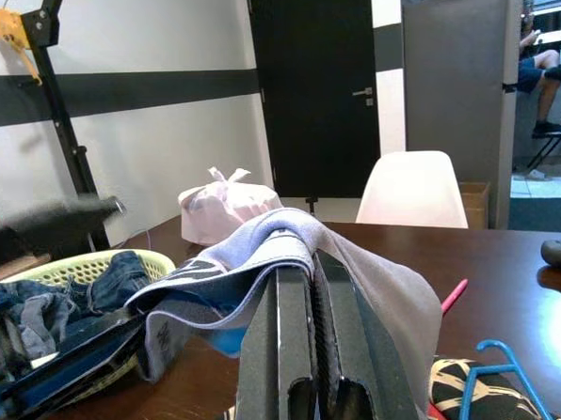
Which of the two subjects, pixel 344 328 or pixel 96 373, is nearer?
pixel 344 328

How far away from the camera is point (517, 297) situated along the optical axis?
20.10 inches

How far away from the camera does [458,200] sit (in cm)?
113.2

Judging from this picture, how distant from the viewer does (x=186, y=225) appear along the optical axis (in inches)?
33.13

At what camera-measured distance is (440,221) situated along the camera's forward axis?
1145mm

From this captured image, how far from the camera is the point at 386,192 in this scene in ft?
4.122

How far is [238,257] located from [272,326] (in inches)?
2.12

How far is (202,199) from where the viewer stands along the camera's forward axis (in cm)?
78.9

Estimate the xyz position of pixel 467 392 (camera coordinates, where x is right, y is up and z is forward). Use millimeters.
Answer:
(154, -151, 314)

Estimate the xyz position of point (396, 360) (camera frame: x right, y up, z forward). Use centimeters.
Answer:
(2.2, -2.8, 7.2)

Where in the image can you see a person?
[547, 65]

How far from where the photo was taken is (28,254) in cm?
18.9

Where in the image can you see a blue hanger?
[524, 381]

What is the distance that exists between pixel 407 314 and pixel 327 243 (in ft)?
0.150

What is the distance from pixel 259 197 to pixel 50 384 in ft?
2.132

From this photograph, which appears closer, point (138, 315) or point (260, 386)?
point (260, 386)

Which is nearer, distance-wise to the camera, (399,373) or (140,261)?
(399,373)

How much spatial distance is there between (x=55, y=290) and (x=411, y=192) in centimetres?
101.0

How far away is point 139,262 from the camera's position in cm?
60.1
